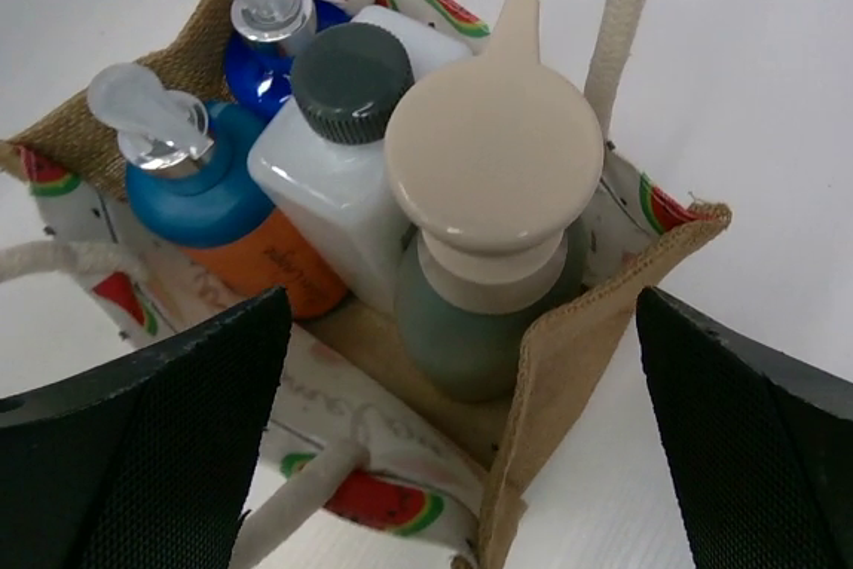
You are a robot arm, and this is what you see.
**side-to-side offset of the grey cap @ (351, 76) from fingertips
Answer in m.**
To line the gripper up with the grey cap @ (351, 76), it needs to move 0.031 metres to the left.

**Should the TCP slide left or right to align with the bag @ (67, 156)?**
Aligning the TCP with the bag requires a shift to the left.

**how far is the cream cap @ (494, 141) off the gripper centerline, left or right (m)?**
The left-right offset of the cream cap @ (494, 141) with respect to the end effector is 0.008 metres to the right.

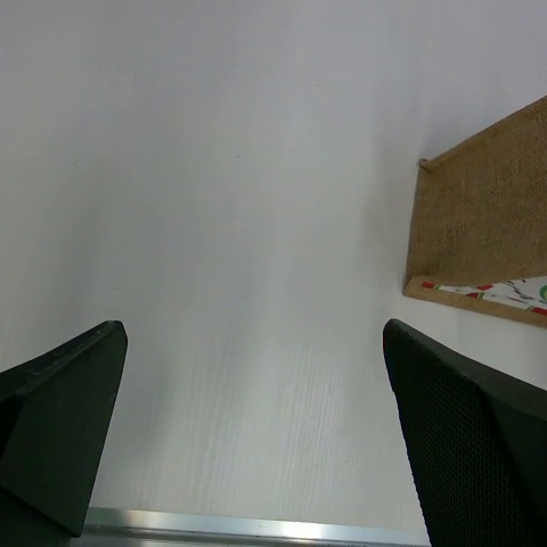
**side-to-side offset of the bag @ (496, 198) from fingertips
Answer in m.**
To line the gripper up with the bag, it needs to move 0.198 metres to the right.

